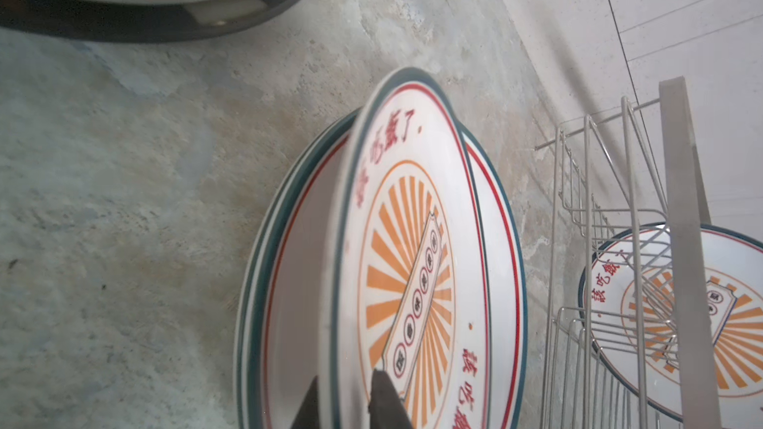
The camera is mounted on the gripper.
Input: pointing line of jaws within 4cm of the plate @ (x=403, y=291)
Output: yes
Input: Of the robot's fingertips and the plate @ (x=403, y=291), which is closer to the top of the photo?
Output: the plate @ (x=403, y=291)
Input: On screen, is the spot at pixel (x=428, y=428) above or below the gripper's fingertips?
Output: below
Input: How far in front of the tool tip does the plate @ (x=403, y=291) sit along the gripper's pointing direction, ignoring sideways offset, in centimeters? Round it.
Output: 5cm
